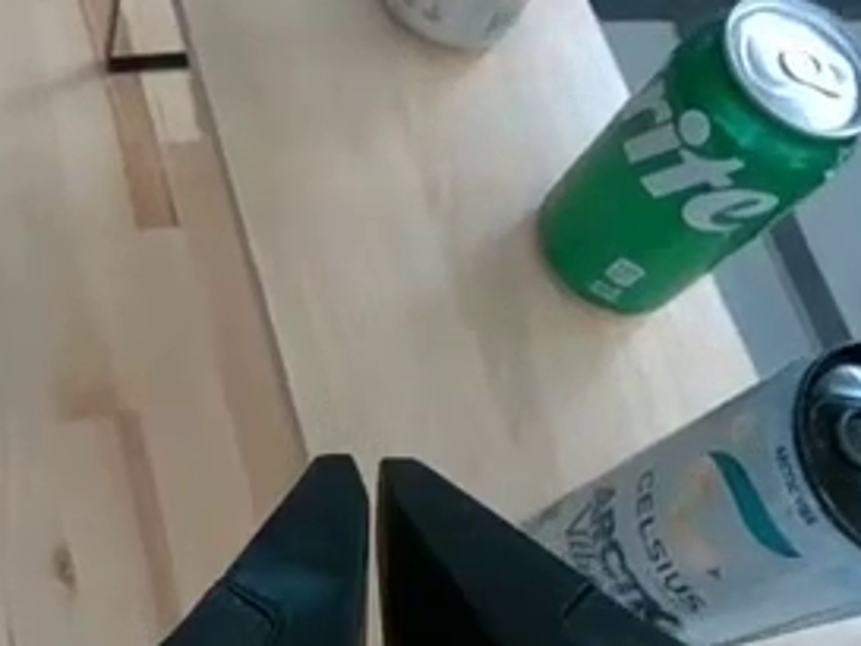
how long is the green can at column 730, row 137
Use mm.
~127 millimeters
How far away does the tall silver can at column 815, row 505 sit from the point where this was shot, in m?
~0.208 meters
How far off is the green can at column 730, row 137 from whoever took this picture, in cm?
~30.9 centimeters
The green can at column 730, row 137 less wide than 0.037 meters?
no
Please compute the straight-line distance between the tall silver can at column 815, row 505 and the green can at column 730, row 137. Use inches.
~5.5 inches
